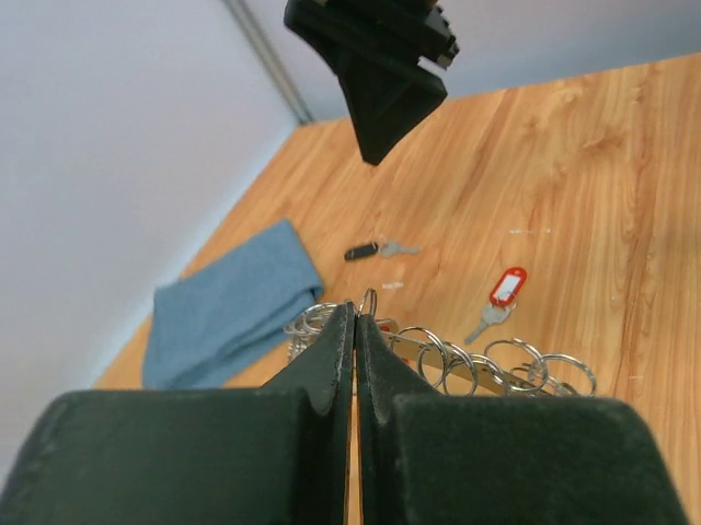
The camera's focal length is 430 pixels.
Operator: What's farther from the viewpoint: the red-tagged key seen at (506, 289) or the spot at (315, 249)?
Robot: Looks like the spot at (315, 249).
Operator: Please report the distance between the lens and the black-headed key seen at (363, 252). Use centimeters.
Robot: Looks like 53.6 cm.
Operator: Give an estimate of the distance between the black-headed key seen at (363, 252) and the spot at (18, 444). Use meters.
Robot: Roughly 0.532 m.
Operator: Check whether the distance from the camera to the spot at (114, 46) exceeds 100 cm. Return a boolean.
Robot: false
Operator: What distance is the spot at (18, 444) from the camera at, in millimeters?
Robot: 570 mm.
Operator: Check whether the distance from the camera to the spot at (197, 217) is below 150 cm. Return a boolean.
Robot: true
